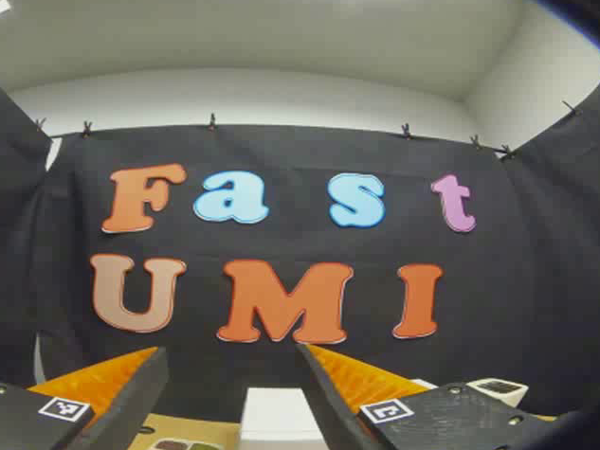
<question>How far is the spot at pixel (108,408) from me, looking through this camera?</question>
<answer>~2.5in.</answer>
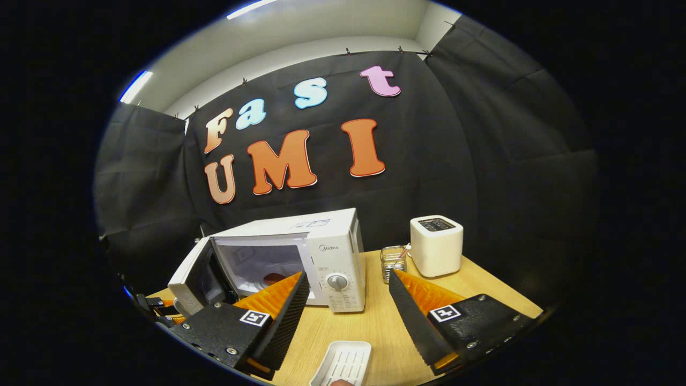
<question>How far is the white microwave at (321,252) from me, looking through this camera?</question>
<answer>~10.9in.</answer>
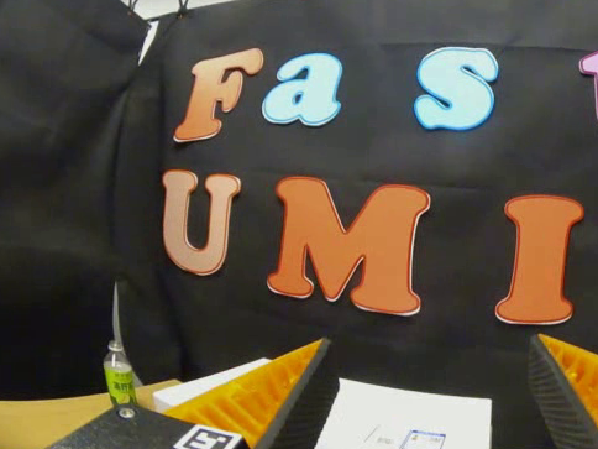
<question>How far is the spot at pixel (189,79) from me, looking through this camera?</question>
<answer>~40.5in.</answer>
